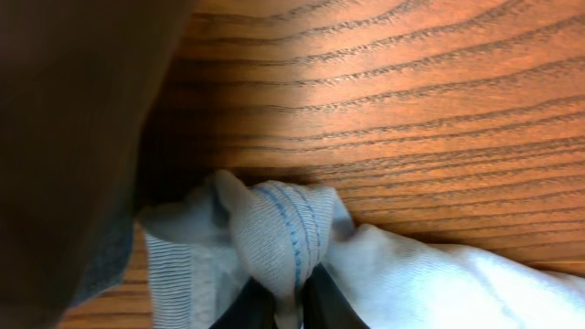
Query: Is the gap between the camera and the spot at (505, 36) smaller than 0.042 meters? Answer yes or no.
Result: No.
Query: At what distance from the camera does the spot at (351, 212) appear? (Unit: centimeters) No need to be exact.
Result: About 11 centimeters.
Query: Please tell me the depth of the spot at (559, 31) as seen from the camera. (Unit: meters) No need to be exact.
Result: Maybe 0.10 meters.
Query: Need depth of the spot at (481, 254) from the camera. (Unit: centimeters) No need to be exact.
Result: Looks like 12 centimeters.
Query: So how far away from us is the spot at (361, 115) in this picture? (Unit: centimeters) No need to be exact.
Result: Around 10 centimeters.
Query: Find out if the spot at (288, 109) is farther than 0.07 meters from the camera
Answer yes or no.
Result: Yes.
